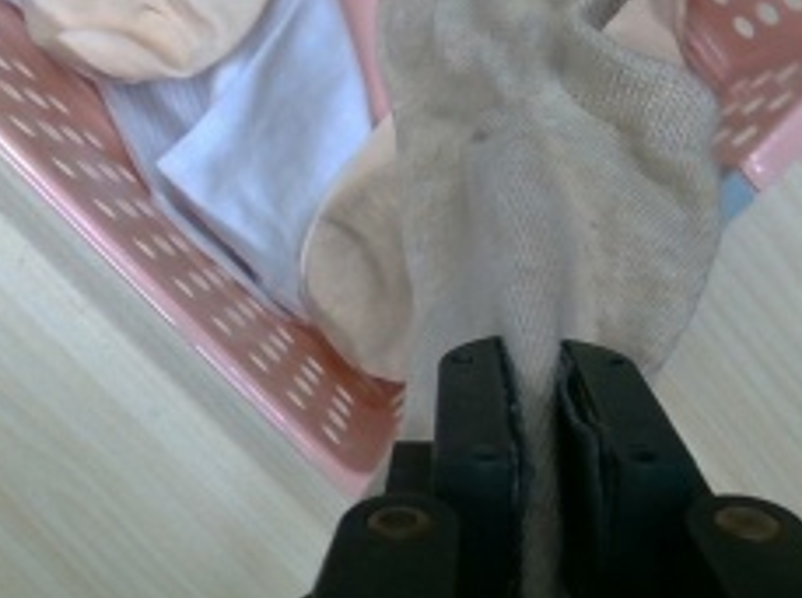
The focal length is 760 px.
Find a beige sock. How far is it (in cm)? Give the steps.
Location: (141, 5)
Opposite edges: (26, 8), (260, 8)
Span in pixels = 260 - 26 = 234 px
True span ≈ 7.6 cm
Depth = focal length · true span / span in pixels = 760 · 7.6 / 234 = 24.7 cm
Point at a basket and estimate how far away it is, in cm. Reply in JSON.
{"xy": [789, 68], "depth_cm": 24.2}
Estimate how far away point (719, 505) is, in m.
0.074
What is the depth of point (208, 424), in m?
0.293
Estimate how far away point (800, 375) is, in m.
0.316
